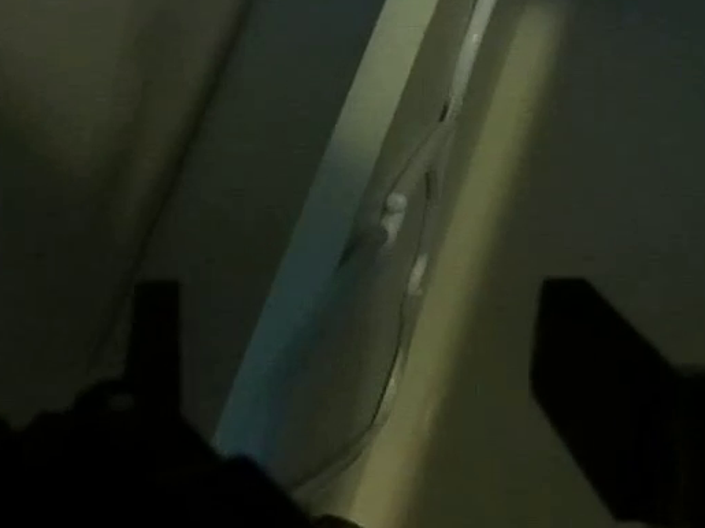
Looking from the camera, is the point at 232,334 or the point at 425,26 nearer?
the point at 425,26

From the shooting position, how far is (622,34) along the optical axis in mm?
757

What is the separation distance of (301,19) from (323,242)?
52.3 cm

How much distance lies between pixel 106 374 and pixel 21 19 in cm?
29.9

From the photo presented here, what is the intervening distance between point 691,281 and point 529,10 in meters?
0.226

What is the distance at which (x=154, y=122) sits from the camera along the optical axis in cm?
63.0

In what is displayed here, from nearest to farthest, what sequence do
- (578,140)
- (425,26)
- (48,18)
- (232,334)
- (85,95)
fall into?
(425,26) → (48,18) → (85,95) → (232,334) → (578,140)

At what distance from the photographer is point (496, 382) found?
68.9cm

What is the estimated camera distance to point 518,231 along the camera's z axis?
2.358 feet

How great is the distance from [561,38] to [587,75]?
0.035m

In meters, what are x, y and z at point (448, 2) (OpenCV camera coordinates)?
(0.027, -0.075, 0.293)

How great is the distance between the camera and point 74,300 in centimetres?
59.1

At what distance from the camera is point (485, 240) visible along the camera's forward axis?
71.8 centimetres

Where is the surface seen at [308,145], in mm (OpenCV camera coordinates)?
(-32, -84, 709)

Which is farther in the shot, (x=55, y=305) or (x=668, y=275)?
(x=668, y=275)

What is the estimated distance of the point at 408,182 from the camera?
329 mm

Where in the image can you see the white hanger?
(474, 34)

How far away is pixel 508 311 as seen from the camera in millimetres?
702
